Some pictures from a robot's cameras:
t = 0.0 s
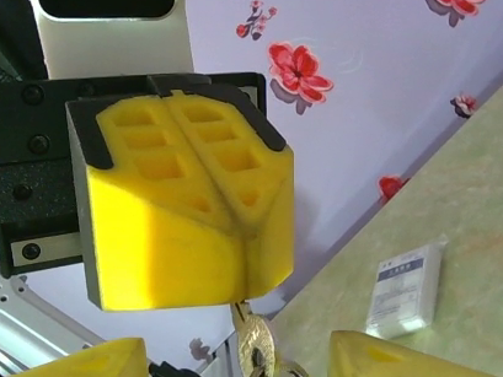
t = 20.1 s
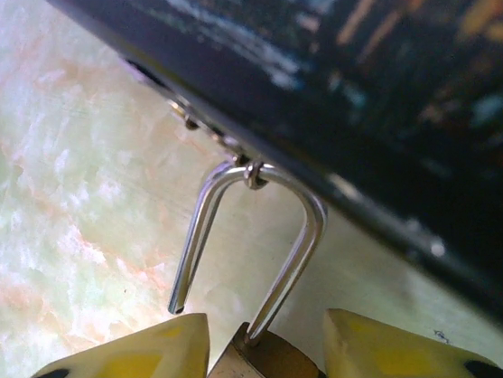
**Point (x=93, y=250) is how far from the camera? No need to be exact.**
17 centimeters

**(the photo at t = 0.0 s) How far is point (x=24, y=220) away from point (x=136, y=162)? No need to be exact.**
7 centimeters

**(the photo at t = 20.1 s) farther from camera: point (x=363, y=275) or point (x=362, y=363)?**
point (x=363, y=275)

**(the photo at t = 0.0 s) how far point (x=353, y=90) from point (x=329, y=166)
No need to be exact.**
13 centimeters

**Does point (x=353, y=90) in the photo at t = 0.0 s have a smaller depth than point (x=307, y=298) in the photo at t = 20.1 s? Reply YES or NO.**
NO

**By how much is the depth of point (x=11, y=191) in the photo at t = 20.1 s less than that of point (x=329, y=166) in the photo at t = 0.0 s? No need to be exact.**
55 centimeters

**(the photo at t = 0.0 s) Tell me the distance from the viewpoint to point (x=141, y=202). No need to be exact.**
9 centimeters

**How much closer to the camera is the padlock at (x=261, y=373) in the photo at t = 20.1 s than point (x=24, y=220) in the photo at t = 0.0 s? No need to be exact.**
6 centimeters

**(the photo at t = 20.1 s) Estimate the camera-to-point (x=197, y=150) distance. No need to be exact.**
14 centimeters

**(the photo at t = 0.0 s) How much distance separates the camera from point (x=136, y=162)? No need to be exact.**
10 centimeters

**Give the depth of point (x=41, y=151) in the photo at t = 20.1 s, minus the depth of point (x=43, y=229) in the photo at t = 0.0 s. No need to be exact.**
6 centimeters

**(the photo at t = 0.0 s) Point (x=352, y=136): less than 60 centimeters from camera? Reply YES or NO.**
NO

